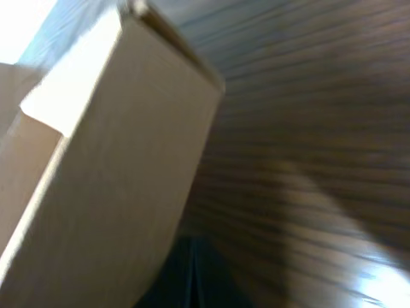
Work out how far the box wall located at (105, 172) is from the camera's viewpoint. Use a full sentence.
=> The camera sees the box wall located at (105, 172) at a depth of 6.9 centimetres.
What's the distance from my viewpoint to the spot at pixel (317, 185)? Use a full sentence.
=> The camera sees the spot at pixel (317, 185) at a depth of 11.4 centimetres.
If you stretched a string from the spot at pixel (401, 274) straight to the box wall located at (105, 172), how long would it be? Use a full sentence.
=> The distance of the spot at pixel (401, 274) from the box wall located at (105, 172) is about 10.0 centimetres.
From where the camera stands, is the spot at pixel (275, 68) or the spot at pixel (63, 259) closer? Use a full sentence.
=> Of the two, the spot at pixel (275, 68) and the spot at pixel (63, 259), the one nearest the camera is the spot at pixel (63, 259).
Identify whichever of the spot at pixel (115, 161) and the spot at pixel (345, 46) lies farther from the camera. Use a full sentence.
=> Of the two, the spot at pixel (115, 161) and the spot at pixel (345, 46), the farther is the spot at pixel (345, 46).
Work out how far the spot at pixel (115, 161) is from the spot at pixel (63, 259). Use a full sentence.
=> The distance from the spot at pixel (115, 161) to the spot at pixel (63, 259) is 2.6 centimetres.
